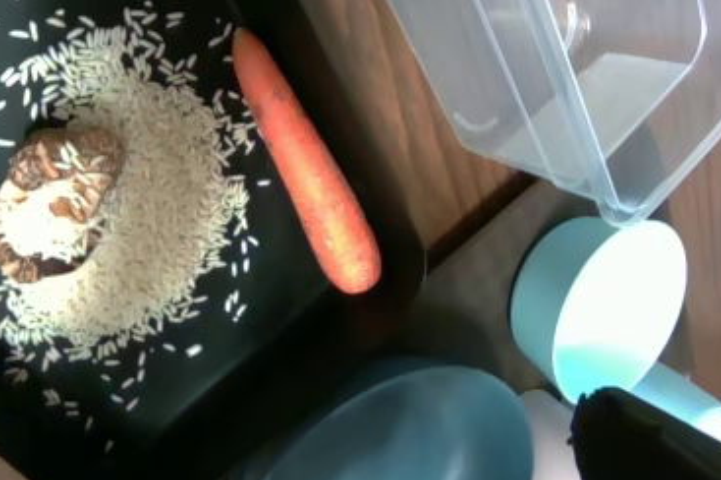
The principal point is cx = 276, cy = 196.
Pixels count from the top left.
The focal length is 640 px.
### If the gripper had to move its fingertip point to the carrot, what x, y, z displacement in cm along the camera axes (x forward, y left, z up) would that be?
(19.2, -2.3, 2.8)

